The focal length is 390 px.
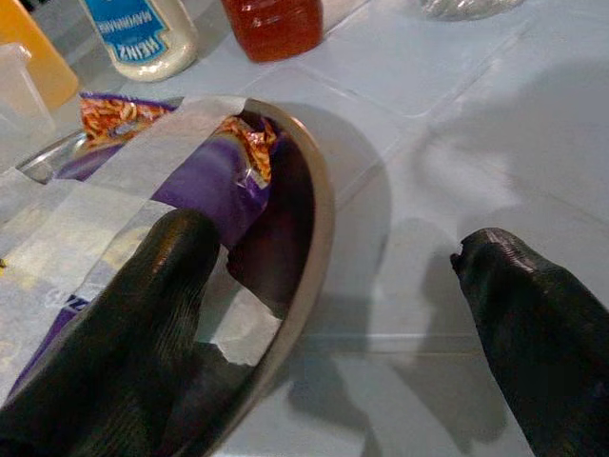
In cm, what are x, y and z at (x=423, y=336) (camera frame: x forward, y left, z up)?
(9.9, -3.2, -2.9)

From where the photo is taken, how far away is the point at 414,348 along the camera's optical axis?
9.7 cm

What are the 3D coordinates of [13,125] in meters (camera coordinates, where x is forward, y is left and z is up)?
(0.208, 0.160, 0.054)

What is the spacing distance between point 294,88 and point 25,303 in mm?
150

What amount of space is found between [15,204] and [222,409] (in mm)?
103

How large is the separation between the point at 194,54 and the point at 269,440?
9.16 inches

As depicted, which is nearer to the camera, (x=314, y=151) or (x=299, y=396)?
(x=299, y=396)

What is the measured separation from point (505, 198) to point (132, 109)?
0.143m

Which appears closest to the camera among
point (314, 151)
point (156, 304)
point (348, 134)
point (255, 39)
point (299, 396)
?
point (156, 304)

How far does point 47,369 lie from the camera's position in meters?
0.054

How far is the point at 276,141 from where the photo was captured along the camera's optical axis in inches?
5.23

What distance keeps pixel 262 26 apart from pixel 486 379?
191 millimetres

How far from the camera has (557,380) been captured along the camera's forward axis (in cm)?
6.4

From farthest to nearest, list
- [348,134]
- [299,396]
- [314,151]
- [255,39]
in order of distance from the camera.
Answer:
[255,39]
[348,134]
[314,151]
[299,396]

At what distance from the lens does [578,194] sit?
115 millimetres

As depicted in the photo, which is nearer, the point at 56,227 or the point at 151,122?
the point at 56,227

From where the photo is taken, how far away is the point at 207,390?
0.087 m

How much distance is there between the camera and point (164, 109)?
147mm

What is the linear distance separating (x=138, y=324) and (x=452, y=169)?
0.114m

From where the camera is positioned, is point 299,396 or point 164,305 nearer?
point 164,305

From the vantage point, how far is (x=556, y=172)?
0.402ft

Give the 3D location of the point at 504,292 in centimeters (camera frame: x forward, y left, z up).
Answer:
(7.9, -4.2, -1.5)

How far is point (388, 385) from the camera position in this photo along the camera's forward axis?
94 millimetres
